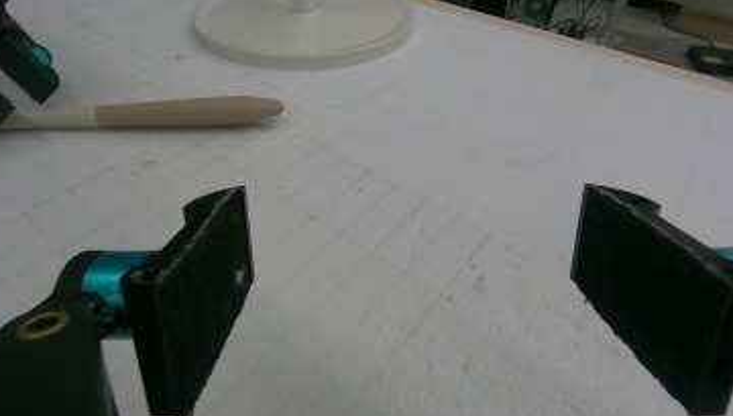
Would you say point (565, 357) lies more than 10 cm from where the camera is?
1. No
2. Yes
2
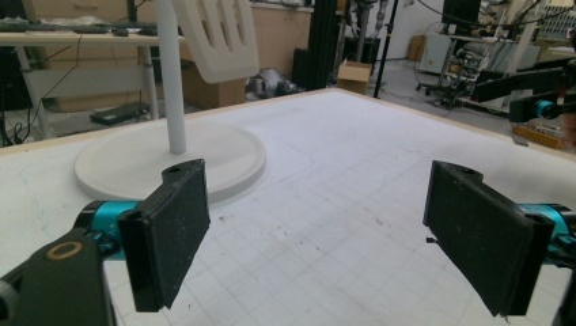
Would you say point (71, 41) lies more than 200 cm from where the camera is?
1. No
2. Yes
1
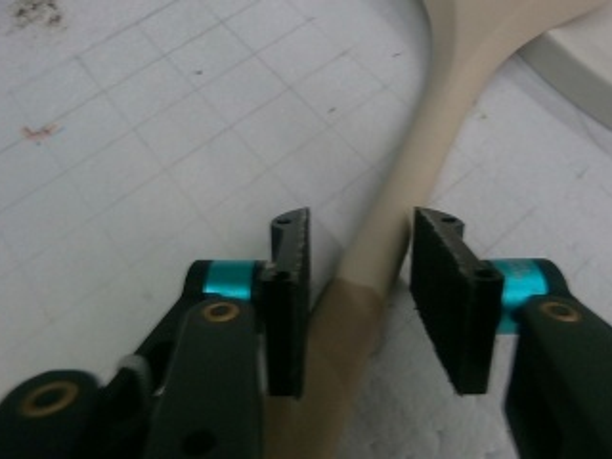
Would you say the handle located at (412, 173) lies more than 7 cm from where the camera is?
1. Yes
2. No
1
